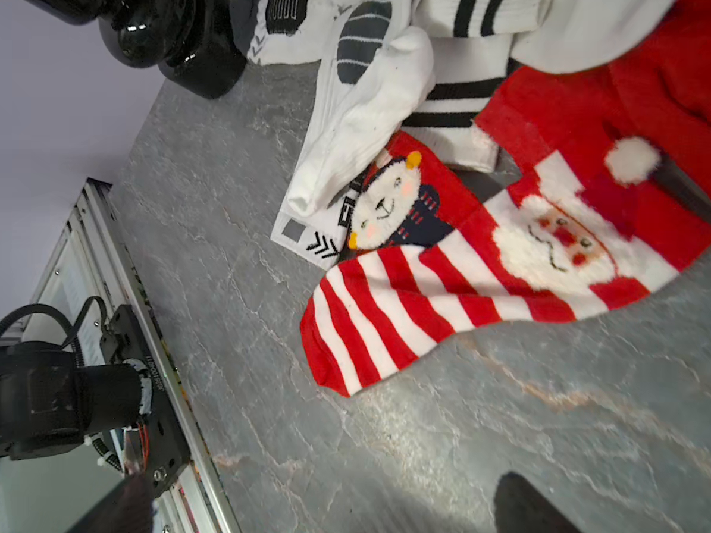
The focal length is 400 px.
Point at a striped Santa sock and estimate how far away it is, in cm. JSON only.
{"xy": [576, 241], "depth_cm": 20.0}
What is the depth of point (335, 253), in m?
0.29
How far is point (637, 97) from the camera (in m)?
0.18
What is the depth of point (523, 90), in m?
0.22
